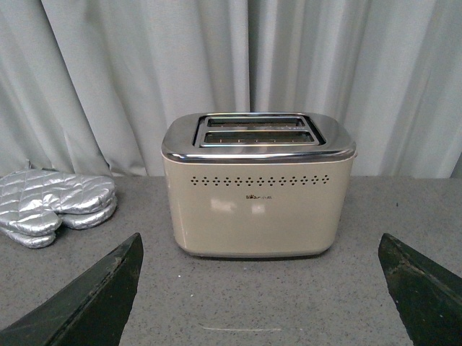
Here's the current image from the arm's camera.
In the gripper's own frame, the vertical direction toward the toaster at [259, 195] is down.
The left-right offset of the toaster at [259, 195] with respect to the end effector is 26 mm to the right.
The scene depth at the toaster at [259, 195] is 360 mm.
